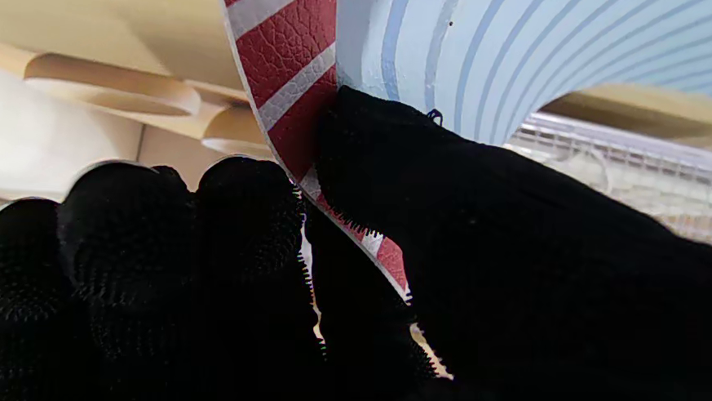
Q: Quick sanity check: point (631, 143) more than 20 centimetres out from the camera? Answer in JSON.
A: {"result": true}
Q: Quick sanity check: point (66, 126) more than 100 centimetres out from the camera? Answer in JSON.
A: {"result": false}
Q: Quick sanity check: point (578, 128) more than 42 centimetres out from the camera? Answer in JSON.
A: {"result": false}
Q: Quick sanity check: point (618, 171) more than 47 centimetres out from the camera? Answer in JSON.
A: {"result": false}
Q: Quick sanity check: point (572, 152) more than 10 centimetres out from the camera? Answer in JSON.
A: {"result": true}
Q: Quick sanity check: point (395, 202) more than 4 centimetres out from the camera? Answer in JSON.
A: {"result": true}
